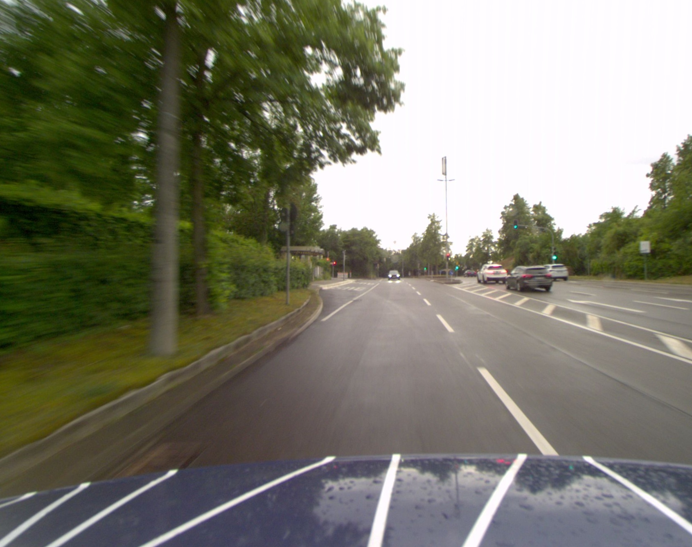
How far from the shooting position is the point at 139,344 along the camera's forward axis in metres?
6.16

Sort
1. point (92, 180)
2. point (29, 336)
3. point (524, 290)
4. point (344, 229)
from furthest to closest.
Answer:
point (344, 229) > point (524, 290) > point (92, 180) > point (29, 336)

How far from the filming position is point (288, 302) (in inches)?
521

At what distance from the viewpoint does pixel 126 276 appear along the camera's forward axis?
6.44 metres

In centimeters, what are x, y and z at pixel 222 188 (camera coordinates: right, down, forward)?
(-296, -209, 975)

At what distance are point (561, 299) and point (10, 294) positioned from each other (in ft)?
58.0

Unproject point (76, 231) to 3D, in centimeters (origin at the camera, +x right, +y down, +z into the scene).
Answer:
(-677, -107, 1068)

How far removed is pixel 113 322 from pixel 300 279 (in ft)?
36.5

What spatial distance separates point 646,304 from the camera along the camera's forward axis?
1311 cm

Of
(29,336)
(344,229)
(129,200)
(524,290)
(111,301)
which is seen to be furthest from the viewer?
(344,229)

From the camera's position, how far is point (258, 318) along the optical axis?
30.4 feet

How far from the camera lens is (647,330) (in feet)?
26.8

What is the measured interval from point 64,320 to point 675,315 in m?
14.4

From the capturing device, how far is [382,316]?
12281 millimetres

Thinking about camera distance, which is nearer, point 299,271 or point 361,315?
point 361,315

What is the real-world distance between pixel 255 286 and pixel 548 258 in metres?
48.9

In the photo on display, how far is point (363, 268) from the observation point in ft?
250

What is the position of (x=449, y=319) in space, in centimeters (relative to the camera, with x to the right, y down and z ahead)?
(321, 141, 1093)

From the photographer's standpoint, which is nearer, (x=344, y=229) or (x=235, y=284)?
(x=235, y=284)

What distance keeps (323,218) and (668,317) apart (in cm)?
2371

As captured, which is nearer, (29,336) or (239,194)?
(29,336)

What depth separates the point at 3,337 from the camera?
188 inches

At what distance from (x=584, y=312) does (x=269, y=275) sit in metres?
10.9
